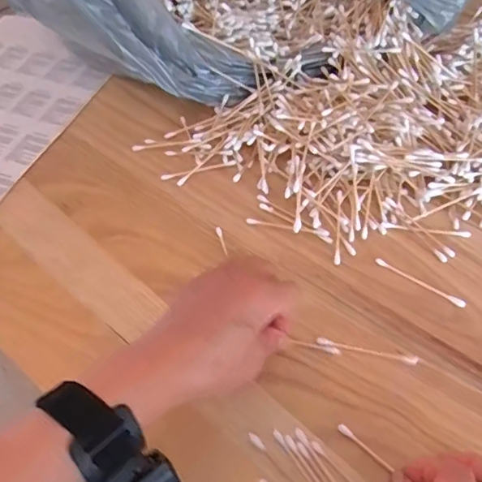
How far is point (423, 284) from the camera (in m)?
0.391
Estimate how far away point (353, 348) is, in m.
0.361
